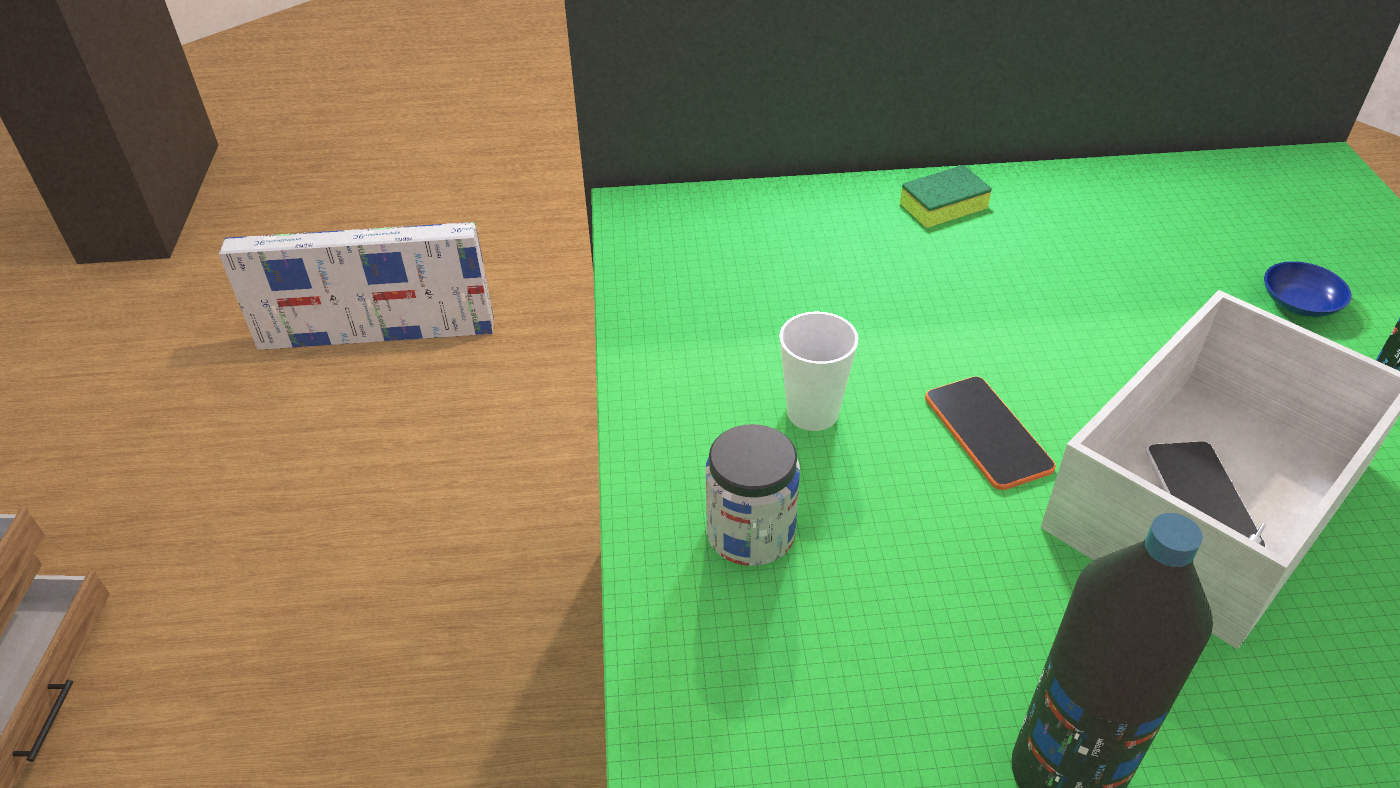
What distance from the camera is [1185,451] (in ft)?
3.684

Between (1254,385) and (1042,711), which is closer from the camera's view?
(1042,711)

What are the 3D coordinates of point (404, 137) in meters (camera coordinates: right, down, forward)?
(-0.818, -0.710, 3.027)

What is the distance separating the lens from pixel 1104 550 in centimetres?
102.3

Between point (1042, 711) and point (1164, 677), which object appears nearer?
point (1164, 677)

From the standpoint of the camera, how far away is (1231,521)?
41.61 inches

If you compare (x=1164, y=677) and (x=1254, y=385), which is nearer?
(x=1164, y=677)

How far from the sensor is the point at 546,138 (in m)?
3.011

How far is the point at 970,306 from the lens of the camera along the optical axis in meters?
1.310

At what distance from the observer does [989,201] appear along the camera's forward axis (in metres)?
1.465

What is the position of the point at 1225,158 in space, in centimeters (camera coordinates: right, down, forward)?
(73.6, -33.0, 153.0)

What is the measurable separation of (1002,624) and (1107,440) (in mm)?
216

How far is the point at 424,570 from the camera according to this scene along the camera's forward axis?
197.0cm

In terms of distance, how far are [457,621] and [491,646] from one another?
0.083 meters

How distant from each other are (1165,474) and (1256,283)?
0.379m

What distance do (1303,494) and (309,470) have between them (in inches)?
68.13

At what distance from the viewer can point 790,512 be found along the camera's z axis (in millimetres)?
1007
